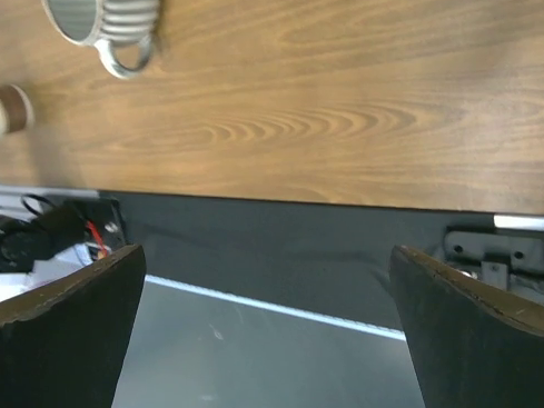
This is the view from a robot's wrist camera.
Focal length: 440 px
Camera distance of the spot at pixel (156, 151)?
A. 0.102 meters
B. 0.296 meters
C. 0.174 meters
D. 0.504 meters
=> D.
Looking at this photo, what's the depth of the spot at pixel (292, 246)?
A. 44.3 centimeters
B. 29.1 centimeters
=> A.
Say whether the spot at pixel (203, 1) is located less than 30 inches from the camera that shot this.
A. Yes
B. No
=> A.
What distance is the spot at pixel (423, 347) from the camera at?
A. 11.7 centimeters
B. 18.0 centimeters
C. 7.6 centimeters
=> A.
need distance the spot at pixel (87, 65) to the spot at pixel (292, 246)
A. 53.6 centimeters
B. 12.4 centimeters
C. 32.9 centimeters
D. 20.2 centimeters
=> C.
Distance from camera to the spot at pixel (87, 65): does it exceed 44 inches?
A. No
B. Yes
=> A.
